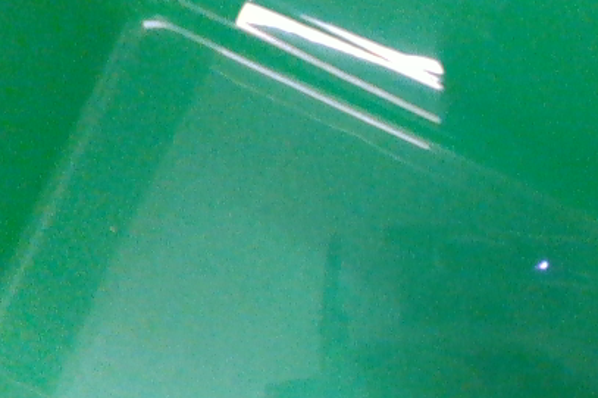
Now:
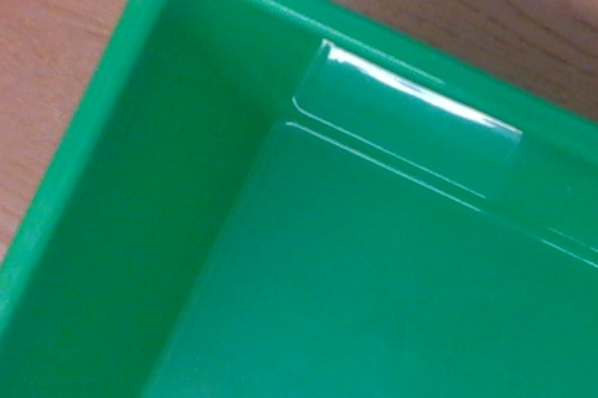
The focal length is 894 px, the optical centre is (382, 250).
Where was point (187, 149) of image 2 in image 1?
out of view
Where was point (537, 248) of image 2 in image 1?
out of view
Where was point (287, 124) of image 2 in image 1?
[147, 24]
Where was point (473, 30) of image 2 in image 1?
out of view
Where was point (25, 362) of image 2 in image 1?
out of view
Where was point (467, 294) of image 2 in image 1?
[503, 355]
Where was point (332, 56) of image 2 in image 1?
out of view
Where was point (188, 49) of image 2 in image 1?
out of view
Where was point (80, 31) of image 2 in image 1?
out of view
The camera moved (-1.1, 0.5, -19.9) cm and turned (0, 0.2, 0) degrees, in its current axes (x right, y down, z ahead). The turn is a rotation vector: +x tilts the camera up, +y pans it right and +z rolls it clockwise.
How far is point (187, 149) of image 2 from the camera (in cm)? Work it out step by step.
Same point in image 1: out of view, so can't triangulate
Estimated depth ≈ 35.4 cm
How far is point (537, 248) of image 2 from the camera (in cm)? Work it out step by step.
Same point in image 1: out of view, so can't triangulate
Estimated depth ≈ 40.7 cm
